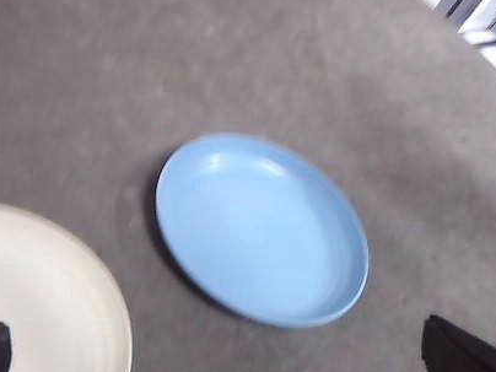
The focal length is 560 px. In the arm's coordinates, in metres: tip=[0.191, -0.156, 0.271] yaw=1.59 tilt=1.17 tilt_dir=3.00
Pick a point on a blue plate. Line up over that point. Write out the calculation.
Blue plate: pixel (262, 227)
Where the gripper would land: below the picture
Offset right in the picture ≈ 0.127 m
Offset up in the picture ≈ 0.274 m
Picture right, in the arm's axes = (cos(yaw), sin(yaw)) = (cos(1.59), sin(1.59)) = (-0.019, 1.000)
Picture up, in the arm's axes = (-sin(yaw), cos(yaw)) = (-1.000, -0.019)
Move = offset right × picture right + offset up × picture up = 0.127 × (-0.019, 1.000) + 0.274 × (-1.000, -0.019) = (-0.276, 0.122) m
New position = tip + move = (0.191, -0.156) + (-0.276, 0.122) = (-0.085, -0.034) m
Length of the move = √((-0.276)² + 0.122²) = 0.302 m
Already lined up (within 0.02 m)? 0.302 ≥ 0.02, so no
